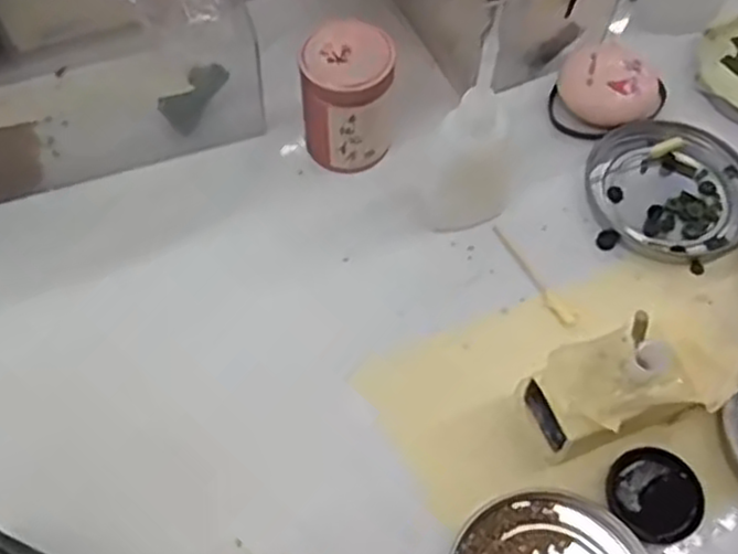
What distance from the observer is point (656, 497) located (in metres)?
0.328

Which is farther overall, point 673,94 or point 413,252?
point 673,94

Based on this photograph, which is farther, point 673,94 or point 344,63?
point 673,94

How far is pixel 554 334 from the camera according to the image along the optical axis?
0.363m

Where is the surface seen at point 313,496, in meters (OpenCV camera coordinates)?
(-0.023, 0.090, 0.333)

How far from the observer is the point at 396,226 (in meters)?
0.391

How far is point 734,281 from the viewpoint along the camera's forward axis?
0.376m

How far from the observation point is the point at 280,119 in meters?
0.424

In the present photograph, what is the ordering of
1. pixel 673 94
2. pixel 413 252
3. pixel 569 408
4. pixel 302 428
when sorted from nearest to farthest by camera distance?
pixel 569 408
pixel 302 428
pixel 413 252
pixel 673 94

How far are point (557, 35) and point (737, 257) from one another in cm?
14.2

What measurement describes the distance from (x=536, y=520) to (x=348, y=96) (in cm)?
19.4

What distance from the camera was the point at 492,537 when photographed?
322 mm

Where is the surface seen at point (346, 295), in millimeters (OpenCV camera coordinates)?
(-11, 8, 374)

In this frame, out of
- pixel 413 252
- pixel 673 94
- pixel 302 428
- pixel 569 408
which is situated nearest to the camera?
pixel 569 408

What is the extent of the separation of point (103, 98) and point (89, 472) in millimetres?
199

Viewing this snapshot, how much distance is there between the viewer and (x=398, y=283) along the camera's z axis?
0.377 m

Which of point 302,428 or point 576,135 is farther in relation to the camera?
point 576,135

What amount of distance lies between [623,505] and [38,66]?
0.374 m

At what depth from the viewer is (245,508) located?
1.079 ft

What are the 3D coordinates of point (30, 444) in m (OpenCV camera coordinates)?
(-0.148, 0.073, 0.344)

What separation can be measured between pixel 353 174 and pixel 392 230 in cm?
3.8

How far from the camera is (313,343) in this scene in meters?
0.362
